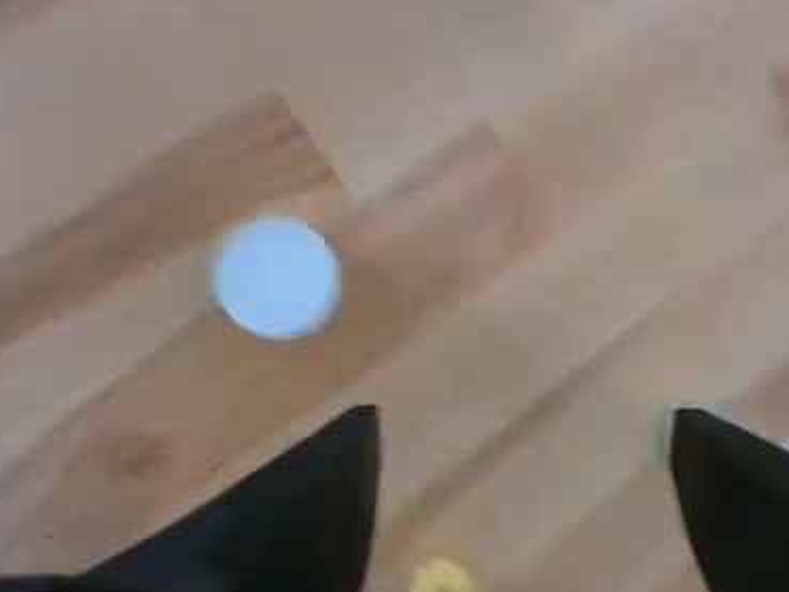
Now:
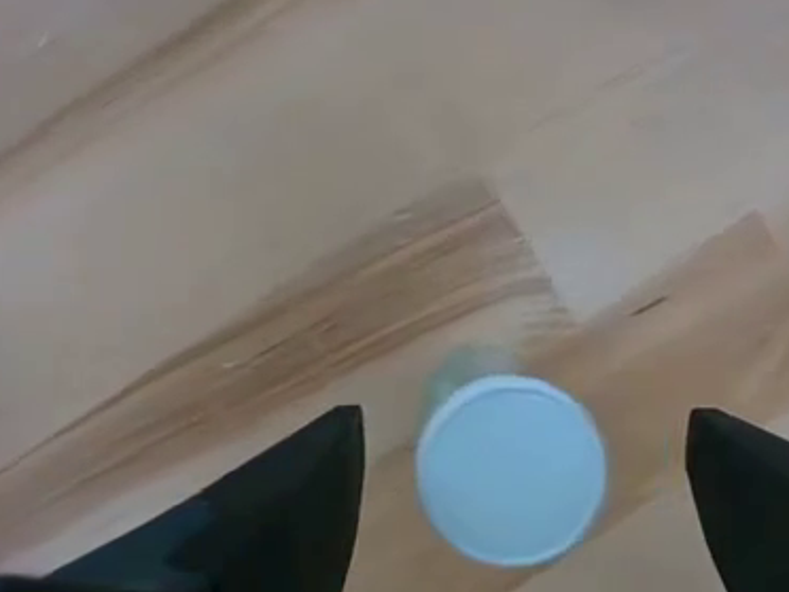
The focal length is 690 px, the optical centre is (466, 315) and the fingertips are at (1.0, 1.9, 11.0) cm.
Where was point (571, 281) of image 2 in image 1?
[350, 170]
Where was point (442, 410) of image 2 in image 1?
[228, 244]
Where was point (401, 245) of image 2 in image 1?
[215, 146]
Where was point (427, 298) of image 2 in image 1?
[237, 186]
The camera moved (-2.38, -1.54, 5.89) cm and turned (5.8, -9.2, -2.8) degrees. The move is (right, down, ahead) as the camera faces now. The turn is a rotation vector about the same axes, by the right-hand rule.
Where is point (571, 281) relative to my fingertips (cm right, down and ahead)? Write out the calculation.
In image 1: (350, 170)
Lens distortion: small
With the camera's turn undone = (350, 170) rotated by (-5.8, 9.2, 2.8) degrees = (468, 241)
Shift in x = 468 - 571 = -103 px
Pixels from centre = 468 - 466 = 2 px
Depth = (focal length * move right - pixels from centre * move ahead) / shift = (690 * (-2.38) - 2 * 5.89) / (-103) = (-1642.2 - 11.78) / (-103) = -1653.98 / (-103) = 16.1 cm
Right of the camera = (x - centre x) * depth / focal length = (571 - 466) * 16.1 / 690 = 2.5 cm
Down from the camera = (y - centre y) * depth / focal length = (281 - 315) * 16.1 / 690 = -0.8 cm
Offset = (right, down, depth) - fingertips = (2.5, -0.8, 16.1) - (1.0, 1.9, 11.0) = (1.5, -2.7, 5.1) cm
Between the fingers? no
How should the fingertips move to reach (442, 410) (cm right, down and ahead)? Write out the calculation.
In image 1: (228, 244)
Lens distortion: small
With the camera's turn undone = (228, 244) rotated by (-5.8, 9.2, 2.8) degrees = (349, 307)
Shift in y = 307 - 410 = -103 px
Pixels from centre = 307 - 315 = -8 px
Depth = (focal length * move down - pixels from centre * move ahead) / shift = (690 * (-1.54) - (-8) * 5.89) / (-103) = (-1062.6 - (-47.12)) / (-103) = -1015.48 / (-103) = 9.9 cm
Right of the camera = (x - centre x) * depth / focal length = (442 - 466) * 9.9 / 690 = -0.3 cm
Down from the camera = (y - centre y) * depth / focal length = (410 - 315) * 9.9 / 690 = 1.4 cm
Offset = (right, down, depth) - fingertips = (-0.3, 1.4, 9.9) - (1.0, 1.9, 11.0) = (-1.3, -0.5, -1.1) cm
Between the fingers? yes
